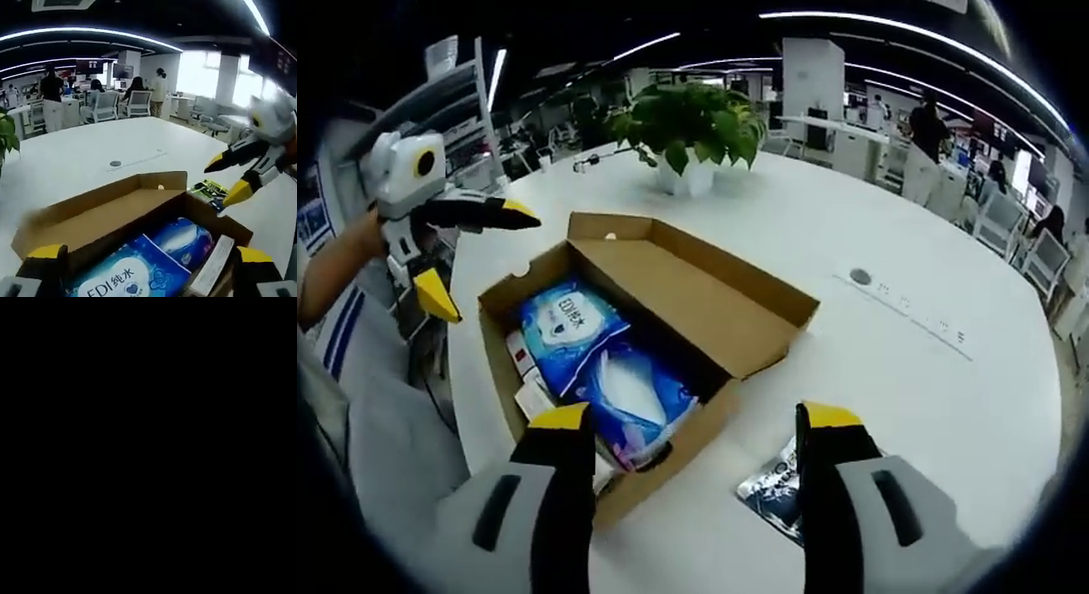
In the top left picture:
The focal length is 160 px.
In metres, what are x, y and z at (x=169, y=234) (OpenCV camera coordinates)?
(0.036, 0.143, 0.239)

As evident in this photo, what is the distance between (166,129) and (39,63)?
6.266 meters

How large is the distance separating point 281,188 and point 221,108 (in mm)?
4106

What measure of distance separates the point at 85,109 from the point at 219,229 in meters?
2.847

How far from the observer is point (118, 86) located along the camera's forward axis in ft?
11.612

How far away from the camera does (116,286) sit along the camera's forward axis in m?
0.149

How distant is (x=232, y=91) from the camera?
12.993 ft

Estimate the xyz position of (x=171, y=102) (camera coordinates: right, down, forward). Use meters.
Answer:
(0.661, -1.362, 4.588)

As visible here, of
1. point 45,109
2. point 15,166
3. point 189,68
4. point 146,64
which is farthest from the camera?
point 146,64

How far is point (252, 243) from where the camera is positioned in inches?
10.18

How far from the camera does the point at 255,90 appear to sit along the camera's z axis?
11.437 feet

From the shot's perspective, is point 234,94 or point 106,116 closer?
point 106,116

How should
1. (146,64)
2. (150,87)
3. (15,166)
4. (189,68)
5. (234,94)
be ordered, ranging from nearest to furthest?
(15,166) < (150,87) < (234,94) < (189,68) < (146,64)

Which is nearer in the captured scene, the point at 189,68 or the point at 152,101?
the point at 152,101

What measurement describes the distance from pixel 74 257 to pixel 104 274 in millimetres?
50

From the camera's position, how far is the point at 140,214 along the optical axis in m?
0.230

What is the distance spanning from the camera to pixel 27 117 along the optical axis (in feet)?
8.237

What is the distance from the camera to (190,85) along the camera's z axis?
4.857m

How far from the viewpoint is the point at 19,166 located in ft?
1.584

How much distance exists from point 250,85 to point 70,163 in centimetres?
469.2

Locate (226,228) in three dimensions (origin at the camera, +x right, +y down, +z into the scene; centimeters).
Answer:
(13.5, 13.1, 22.6)

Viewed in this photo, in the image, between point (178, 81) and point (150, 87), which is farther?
point (178, 81)

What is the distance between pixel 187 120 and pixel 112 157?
4.412 metres
